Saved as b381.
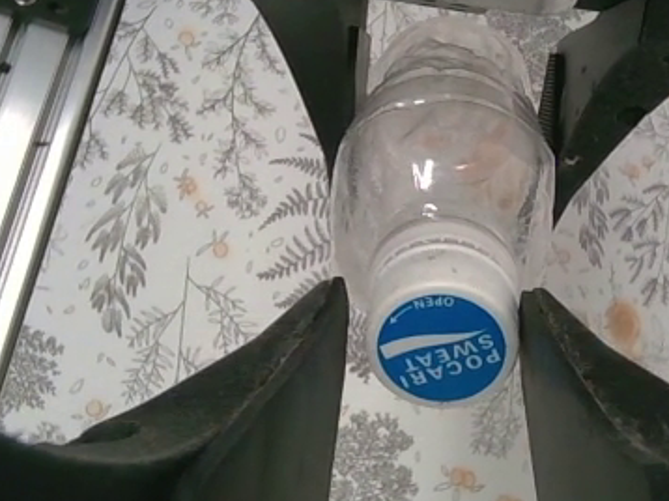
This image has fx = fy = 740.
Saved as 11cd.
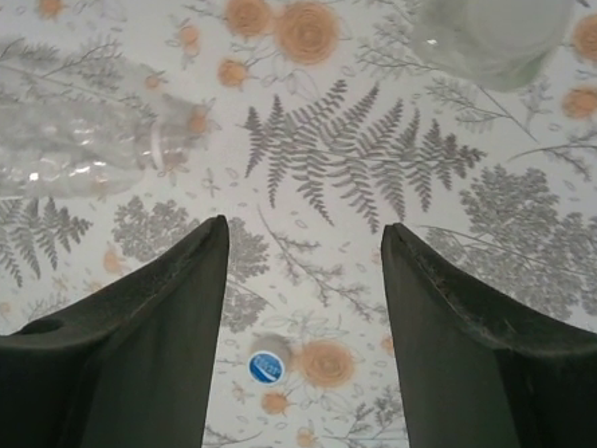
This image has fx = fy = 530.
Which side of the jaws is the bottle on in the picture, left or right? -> left
